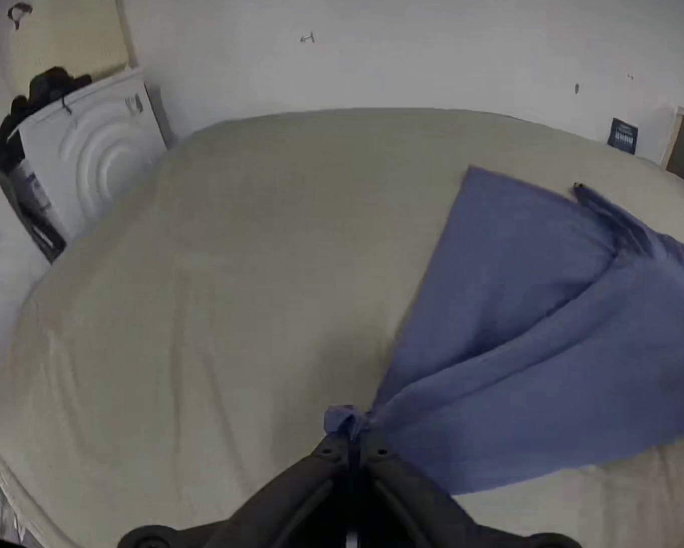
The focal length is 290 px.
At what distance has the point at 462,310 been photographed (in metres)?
0.210

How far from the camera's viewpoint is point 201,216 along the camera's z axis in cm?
38.2

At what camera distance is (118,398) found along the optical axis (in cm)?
19.4

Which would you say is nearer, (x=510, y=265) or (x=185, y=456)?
(x=185, y=456)

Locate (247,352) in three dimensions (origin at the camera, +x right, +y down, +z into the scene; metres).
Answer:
(-0.076, 0.061, 0.214)

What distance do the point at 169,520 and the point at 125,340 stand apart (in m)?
0.185

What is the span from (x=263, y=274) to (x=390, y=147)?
37.3 centimetres

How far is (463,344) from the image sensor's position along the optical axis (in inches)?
7.51

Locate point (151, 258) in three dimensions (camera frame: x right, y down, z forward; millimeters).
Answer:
(-251, -28, 327)

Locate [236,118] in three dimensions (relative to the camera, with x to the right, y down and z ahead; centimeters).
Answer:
(-41.1, -62.3, 98.3)

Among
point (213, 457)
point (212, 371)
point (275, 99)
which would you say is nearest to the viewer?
point (213, 457)

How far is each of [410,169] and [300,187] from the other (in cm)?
16.8

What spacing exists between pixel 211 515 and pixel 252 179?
451mm

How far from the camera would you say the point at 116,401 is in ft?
0.630

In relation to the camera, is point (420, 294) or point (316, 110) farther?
point (316, 110)

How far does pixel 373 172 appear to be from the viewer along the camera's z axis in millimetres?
418

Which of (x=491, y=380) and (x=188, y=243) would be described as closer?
(x=491, y=380)

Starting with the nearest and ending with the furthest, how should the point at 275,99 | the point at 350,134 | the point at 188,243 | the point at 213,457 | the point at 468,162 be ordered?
the point at 213,457, the point at 188,243, the point at 468,162, the point at 350,134, the point at 275,99

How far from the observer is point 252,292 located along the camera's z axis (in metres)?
0.260

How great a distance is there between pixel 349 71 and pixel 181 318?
3.190 feet

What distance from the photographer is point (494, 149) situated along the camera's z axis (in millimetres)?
504

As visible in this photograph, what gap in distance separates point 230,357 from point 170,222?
0.944 ft

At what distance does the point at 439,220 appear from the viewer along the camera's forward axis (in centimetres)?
31.3
